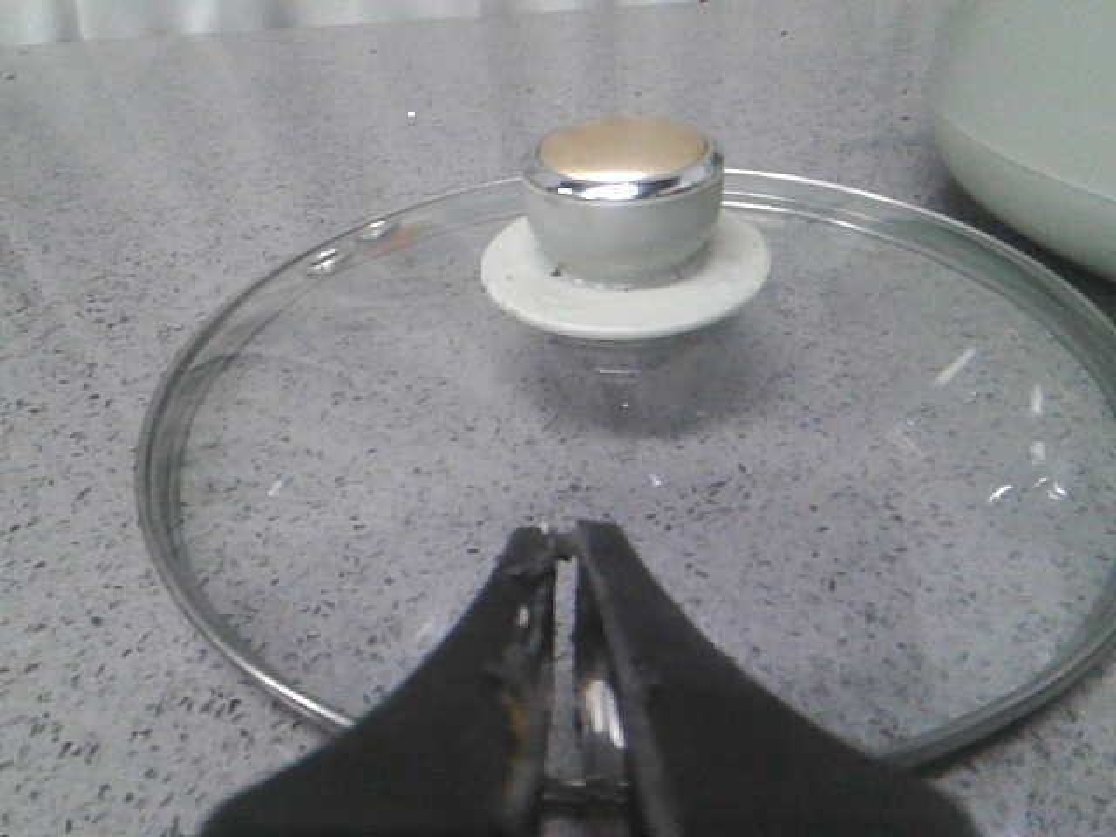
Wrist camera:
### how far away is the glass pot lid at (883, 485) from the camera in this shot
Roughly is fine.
Roughly 19 cm.

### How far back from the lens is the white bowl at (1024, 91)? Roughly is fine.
Roughly 23 cm from the viewpoint.

